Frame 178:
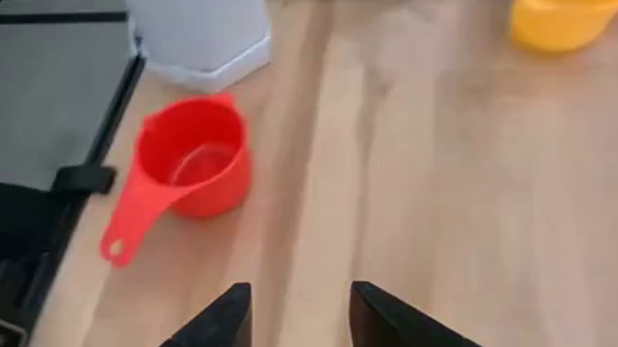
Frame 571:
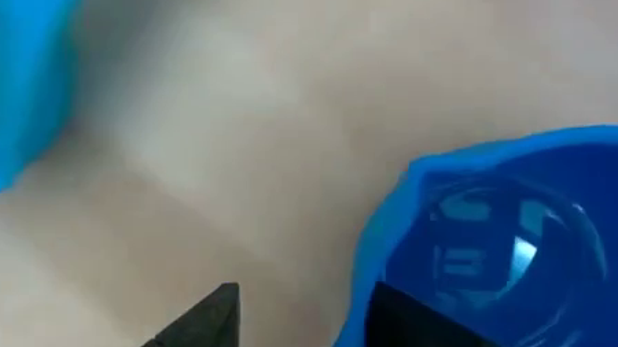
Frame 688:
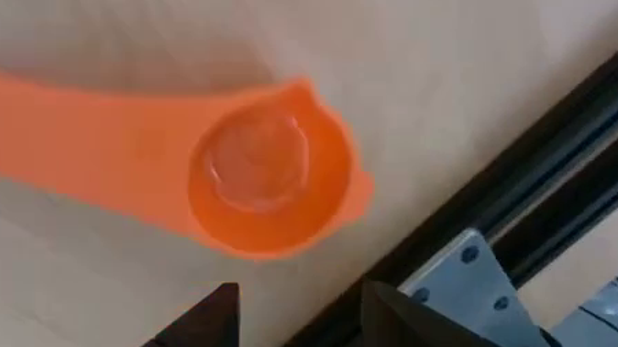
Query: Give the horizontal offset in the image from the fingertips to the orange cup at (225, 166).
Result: 22 mm to the left.
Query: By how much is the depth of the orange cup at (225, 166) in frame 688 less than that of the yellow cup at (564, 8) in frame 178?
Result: 160 mm.
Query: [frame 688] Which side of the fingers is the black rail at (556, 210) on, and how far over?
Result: 149 mm to the right.
